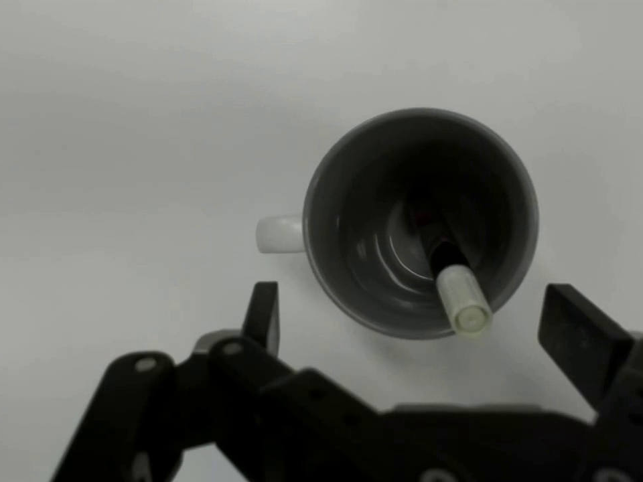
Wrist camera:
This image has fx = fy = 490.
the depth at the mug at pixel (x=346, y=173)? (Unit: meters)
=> I'd estimate 0.198m.
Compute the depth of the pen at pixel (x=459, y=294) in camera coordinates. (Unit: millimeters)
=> Roughly 160mm from the viewpoint.
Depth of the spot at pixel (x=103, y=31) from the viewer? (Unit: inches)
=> 14.8in or so.
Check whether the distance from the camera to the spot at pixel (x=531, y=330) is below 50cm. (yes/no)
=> yes
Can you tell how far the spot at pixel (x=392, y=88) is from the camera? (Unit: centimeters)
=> 31.0cm or so.
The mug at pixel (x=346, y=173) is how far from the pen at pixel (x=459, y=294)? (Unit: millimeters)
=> Around 68mm.
